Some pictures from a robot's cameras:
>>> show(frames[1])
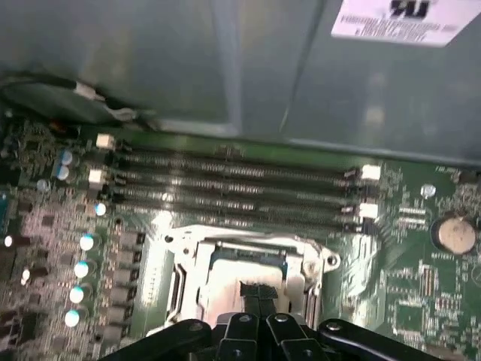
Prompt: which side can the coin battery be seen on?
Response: Right.

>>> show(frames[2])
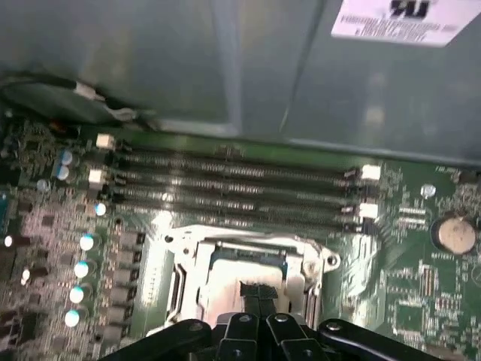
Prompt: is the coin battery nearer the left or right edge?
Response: Right.

